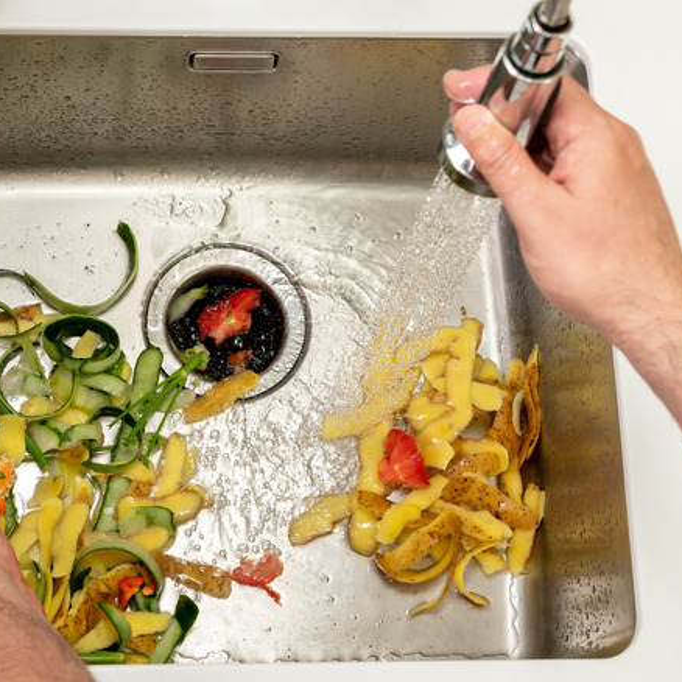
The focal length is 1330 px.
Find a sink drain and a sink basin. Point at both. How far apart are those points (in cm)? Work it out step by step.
Sink drain: at (220, 293), depth ≈ 94.2 cm
Sink basin: at (243, 201), depth ≈ 96.9 cm
Offset in the image plane ≈ 7.0 cm
Depth offset = 96.9 - 94.2 = 2.7 cm
Total distance = √(offset in the image plane² + depth offset²) = √(7.0² + 2.7²) = 7.5 cm
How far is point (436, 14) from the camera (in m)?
0.84
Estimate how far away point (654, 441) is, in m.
0.78
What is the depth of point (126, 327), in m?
0.93
